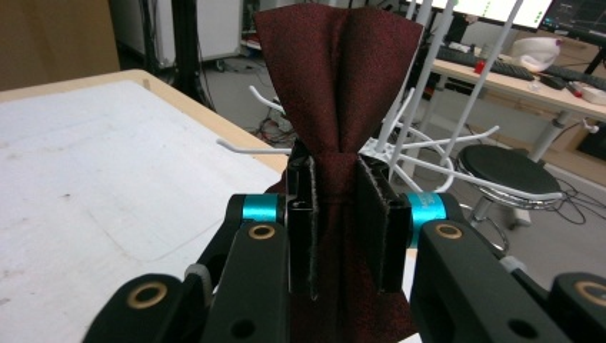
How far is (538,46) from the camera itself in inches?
53.14

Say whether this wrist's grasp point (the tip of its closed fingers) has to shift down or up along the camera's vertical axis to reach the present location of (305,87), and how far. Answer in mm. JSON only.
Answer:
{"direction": "up", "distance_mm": 33}

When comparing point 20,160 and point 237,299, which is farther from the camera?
point 20,160

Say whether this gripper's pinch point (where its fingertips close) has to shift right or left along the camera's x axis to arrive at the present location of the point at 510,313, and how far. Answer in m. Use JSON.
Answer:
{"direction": "right", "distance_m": 0.023}

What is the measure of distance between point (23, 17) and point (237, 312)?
207.5cm

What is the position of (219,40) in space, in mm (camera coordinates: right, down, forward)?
(-635, -995, 2362)

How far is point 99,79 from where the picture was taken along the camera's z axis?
70.7 cm

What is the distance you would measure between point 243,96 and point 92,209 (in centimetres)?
194.5

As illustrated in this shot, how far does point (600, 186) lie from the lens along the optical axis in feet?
6.75

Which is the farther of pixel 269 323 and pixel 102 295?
pixel 102 295

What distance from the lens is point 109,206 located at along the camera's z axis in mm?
396

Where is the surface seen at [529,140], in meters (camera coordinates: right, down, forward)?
(1.193, -0.160, 1.621)

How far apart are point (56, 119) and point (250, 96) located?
1.78 metres

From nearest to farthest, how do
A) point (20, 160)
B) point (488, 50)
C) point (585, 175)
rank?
point (20, 160) < point (488, 50) < point (585, 175)

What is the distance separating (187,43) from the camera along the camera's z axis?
136.8cm

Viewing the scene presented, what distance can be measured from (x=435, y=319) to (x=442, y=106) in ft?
6.03

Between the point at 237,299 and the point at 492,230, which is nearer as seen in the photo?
the point at 237,299

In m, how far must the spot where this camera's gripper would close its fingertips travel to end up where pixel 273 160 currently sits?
0.43

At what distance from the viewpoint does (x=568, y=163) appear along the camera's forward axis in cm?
211.8

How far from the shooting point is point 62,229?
0.36 meters

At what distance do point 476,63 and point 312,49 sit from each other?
1.45 metres

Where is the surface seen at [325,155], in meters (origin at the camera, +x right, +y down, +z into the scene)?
(0.008, -0.005, 0.105)

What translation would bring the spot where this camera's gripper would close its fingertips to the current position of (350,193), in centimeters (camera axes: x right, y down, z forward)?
(0.7, 0.1, -0.8)

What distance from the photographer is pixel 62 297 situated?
0.976ft

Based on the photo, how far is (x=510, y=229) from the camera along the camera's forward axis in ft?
5.17

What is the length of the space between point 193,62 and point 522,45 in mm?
1494

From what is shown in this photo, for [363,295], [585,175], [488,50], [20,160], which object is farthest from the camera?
[585,175]
